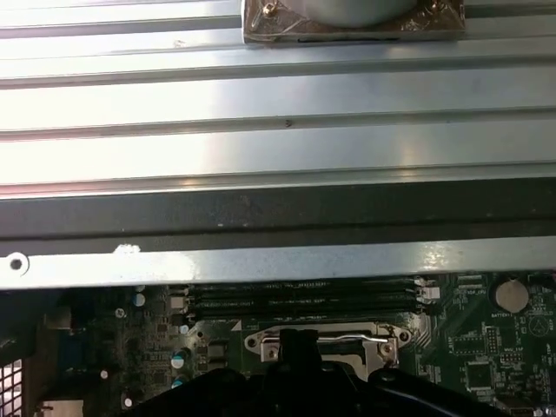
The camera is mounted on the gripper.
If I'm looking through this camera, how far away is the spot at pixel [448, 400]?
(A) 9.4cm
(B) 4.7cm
(A) 9.4cm
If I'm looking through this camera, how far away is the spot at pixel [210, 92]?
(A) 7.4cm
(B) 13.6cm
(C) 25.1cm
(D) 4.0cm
(C) 25.1cm
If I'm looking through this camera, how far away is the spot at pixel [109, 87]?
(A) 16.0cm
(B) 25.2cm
(B) 25.2cm
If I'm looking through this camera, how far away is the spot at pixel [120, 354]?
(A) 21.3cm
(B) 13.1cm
(A) 21.3cm
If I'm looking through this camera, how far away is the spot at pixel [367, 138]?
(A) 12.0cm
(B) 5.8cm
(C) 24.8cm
(C) 24.8cm
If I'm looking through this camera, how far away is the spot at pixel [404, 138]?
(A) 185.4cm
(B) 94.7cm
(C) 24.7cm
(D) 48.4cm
(C) 24.7cm
